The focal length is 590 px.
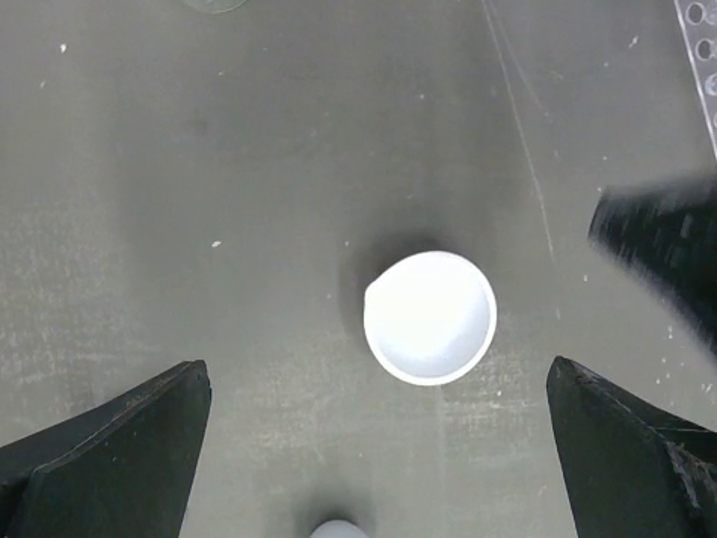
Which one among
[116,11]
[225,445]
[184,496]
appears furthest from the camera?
[225,445]

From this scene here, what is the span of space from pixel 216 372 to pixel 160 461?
0.588 feet

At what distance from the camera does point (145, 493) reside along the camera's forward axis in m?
0.11

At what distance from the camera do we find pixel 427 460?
12.50 inches

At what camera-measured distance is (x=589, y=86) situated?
30.7 cm

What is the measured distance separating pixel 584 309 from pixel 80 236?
0.855 ft

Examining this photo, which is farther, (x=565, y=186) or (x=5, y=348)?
(x=565, y=186)

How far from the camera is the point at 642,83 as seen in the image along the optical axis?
12.29 inches

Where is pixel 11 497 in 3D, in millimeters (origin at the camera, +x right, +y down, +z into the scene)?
(-42, 28, 71)

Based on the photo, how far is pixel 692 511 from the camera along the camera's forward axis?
77mm

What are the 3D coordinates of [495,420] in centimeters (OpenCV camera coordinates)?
(7.6, 8.4, 32.2)

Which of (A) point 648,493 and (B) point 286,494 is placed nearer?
(A) point 648,493

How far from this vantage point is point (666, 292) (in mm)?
134

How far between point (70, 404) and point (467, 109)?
0.796ft

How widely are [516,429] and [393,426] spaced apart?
0.07 meters

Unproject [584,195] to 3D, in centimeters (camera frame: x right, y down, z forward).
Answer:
(12.1, -3.9, 31.4)

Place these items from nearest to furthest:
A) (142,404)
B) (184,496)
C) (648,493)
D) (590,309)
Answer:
1. (648,493)
2. (142,404)
3. (184,496)
4. (590,309)

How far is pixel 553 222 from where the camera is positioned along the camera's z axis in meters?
0.31

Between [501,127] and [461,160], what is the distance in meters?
0.03

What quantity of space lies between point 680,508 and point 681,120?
0.965 ft

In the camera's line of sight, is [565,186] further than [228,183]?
Yes

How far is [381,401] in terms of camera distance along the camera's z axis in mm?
309

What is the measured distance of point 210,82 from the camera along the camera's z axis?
277 mm
